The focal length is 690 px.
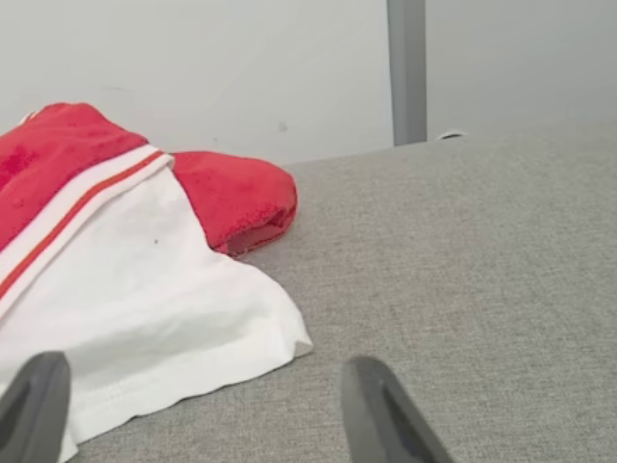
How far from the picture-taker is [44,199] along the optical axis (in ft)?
0.886

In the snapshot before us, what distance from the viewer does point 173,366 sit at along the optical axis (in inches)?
10.18

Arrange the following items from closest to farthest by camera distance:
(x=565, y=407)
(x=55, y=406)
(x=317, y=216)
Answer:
(x=55, y=406) < (x=565, y=407) < (x=317, y=216)

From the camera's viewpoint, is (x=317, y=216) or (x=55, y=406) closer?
(x=55, y=406)

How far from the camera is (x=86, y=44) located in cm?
59.7

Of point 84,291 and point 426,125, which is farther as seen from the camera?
point 426,125

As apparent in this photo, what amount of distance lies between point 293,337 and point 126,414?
0.227ft

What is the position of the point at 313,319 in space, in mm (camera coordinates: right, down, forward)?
(1, 36, 289)

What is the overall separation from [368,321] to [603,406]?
8.7 centimetres

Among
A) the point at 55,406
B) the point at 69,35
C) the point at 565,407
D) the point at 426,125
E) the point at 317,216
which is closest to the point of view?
the point at 55,406

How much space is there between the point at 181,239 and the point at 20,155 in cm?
8.2

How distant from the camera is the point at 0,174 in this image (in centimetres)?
29.0

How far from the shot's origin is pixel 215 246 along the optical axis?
31.4 cm

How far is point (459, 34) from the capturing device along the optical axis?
660 millimetres

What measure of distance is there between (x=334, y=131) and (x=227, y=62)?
12.0 centimetres

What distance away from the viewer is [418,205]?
0.372 m

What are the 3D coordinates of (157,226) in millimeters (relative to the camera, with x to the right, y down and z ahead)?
(-65, -2, 290)

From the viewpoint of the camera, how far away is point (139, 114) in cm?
63.1

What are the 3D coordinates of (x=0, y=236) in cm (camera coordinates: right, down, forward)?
(-12.0, 0.2, 25.6)

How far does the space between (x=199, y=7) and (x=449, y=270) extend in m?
0.384

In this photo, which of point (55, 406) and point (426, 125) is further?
point (426, 125)

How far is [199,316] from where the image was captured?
0.267 metres

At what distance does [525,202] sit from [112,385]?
8.81 inches
